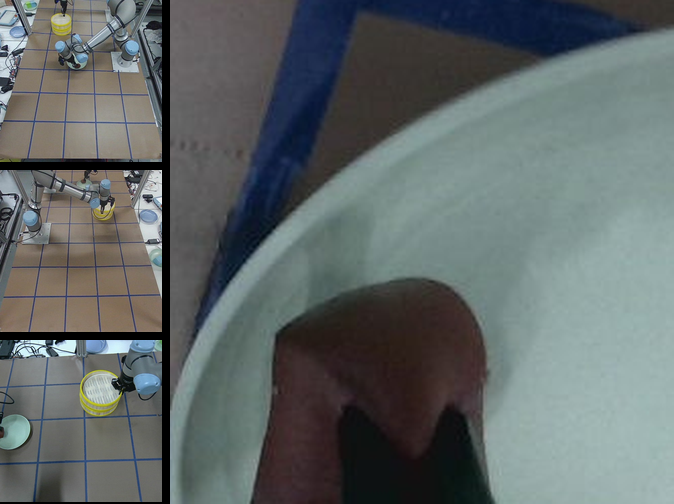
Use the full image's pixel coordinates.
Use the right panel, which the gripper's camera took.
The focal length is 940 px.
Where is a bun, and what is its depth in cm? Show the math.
Pixel: (376, 358)
Edges: (264, 443), (476, 321)
Size in the image = sqrt((476 - 264)**2 + (443 - 321)**2) = 245 px
Actual size ~ 4.0 cm
Depth = focal length * actual size / size in the image = 940 * 4.0 / 245 = 15.3 cm
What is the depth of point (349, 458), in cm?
14.0
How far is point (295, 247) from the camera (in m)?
0.162
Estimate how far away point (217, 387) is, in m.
0.171
